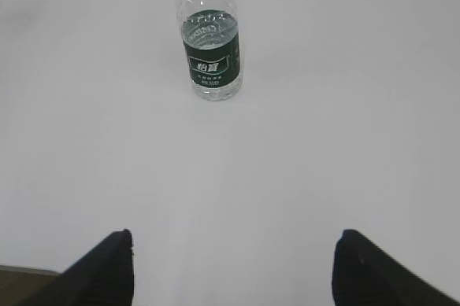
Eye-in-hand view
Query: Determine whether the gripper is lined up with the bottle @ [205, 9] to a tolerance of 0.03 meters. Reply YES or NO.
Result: NO
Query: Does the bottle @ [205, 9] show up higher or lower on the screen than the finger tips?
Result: Higher
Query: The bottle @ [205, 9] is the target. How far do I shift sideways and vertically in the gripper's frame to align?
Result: 18 millimeters to the left and 54 millimeters up
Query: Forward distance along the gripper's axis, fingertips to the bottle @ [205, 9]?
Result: About 283 millimeters
